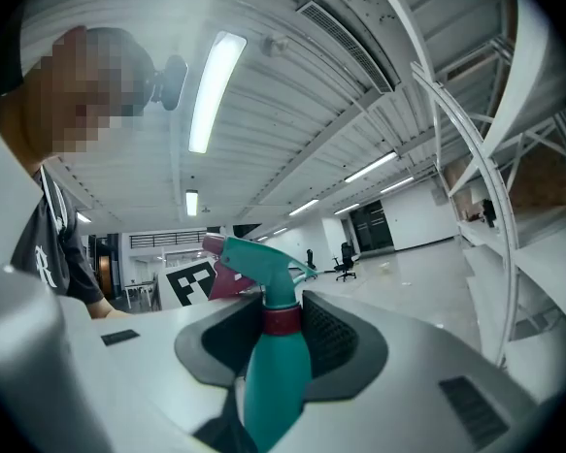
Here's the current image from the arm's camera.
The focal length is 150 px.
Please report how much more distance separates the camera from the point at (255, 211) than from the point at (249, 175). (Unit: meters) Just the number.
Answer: 1.72
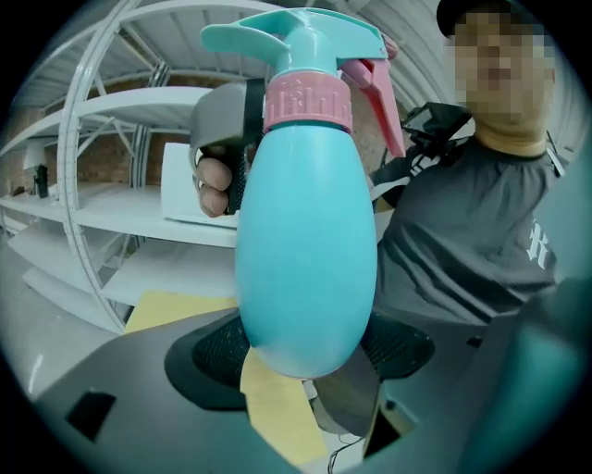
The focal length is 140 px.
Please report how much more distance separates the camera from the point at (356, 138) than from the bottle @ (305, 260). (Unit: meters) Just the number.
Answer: 1.00
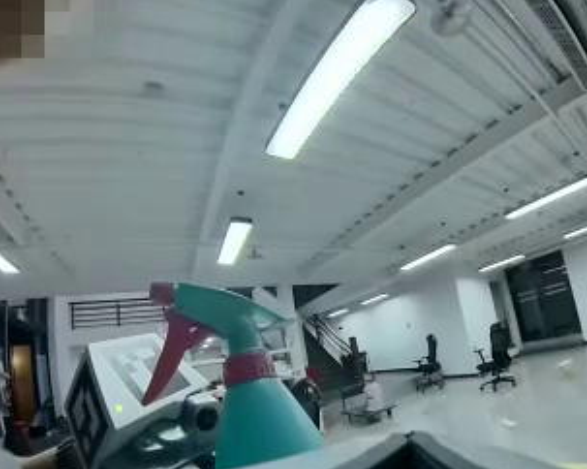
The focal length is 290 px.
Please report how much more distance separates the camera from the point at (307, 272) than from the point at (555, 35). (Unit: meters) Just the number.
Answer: 3.86
